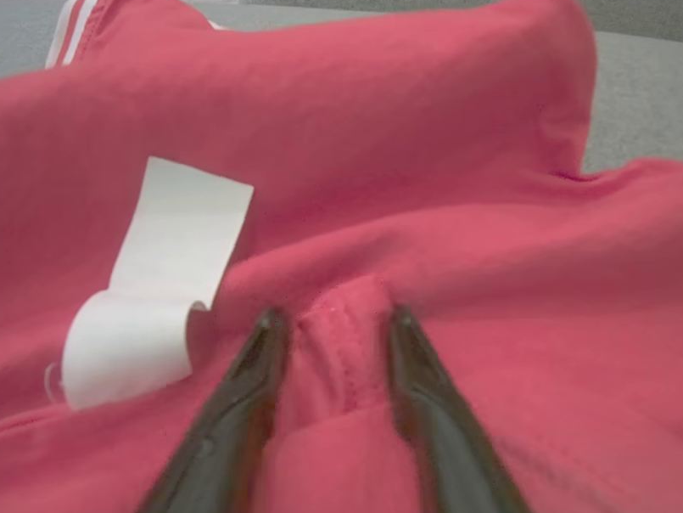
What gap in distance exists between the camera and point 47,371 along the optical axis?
92 millimetres

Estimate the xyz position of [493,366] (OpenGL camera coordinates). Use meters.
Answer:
(0.034, -0.025, -0.094)

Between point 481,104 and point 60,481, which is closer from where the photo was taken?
point 60,481

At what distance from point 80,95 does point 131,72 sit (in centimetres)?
1.3

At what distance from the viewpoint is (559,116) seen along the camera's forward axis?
0.117 metres

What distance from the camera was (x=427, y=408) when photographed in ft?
0.251

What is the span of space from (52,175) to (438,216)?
9.6 centimetres

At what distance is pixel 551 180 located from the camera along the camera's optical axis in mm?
120

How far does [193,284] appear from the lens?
0.101 m

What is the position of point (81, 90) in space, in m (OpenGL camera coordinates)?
(-0.061, 0.039, -0.098)

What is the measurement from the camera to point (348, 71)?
10.5 centimetres

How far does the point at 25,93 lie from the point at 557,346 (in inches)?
5.39

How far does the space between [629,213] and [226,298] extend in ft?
0.324

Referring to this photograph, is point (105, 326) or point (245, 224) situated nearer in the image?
point (105, 326)

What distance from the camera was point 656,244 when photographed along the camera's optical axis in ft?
0.323

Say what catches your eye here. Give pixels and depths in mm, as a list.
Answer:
- red garment (381, 115): 106 mm

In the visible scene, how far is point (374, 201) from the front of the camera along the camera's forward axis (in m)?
0.114
